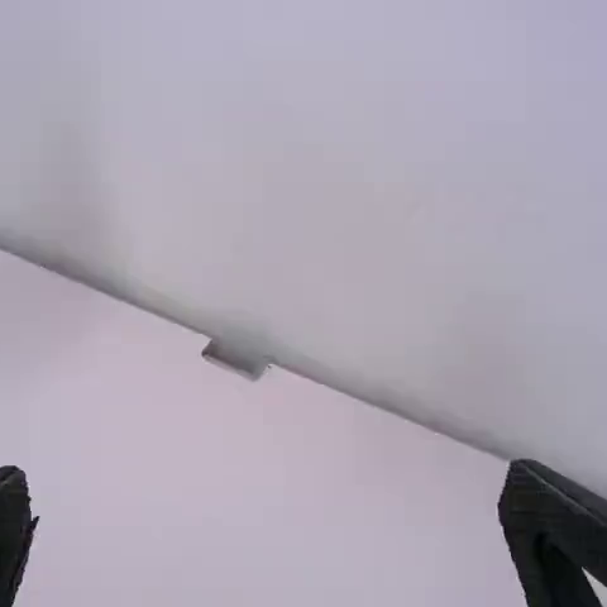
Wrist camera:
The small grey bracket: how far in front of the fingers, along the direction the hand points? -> 14.3 inches
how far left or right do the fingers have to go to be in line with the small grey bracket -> left 0.6 inches
